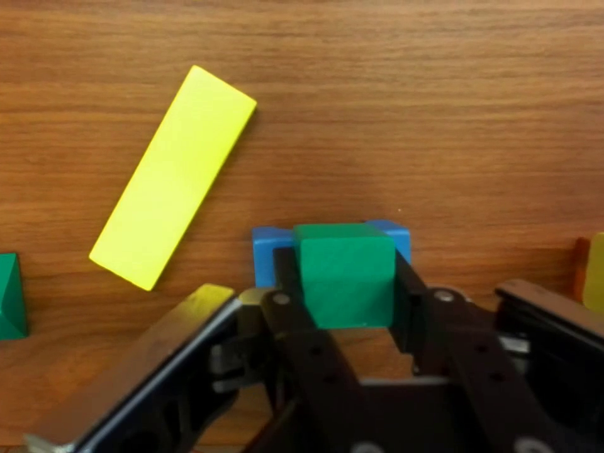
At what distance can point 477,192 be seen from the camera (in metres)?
0.211

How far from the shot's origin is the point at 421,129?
20.5cm

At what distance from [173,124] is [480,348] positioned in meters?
0.137

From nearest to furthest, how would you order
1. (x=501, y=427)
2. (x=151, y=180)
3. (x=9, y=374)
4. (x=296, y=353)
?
(x=501, y=427) < (x=296, y=353) < (x=151, y=180) < (x=9, y=374)

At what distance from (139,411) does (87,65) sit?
0.510 feet

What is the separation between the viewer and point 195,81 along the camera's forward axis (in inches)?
7.04

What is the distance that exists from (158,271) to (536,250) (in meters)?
0.168

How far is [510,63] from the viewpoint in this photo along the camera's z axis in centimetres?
20.4

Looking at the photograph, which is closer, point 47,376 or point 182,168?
point 182,168

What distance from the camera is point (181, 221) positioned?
187 mm

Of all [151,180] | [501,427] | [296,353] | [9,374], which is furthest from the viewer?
[9,374]

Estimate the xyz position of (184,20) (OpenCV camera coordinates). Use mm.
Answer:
(-49, -86, 188)

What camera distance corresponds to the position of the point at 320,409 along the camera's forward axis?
78mm

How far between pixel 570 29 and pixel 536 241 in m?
0.091

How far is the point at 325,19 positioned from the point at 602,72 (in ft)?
0.395

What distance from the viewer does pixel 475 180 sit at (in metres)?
0.210

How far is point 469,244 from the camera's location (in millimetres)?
215

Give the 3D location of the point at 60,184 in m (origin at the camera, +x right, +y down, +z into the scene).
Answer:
(-0.105, -0.018, 0.193)

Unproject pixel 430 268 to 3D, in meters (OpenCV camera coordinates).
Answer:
(0.058, 0.019, 0.215)

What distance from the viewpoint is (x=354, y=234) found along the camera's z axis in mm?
154

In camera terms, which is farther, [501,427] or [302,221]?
[302,221]

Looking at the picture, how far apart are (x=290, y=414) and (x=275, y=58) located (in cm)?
15.2

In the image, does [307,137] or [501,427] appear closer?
[501,427]
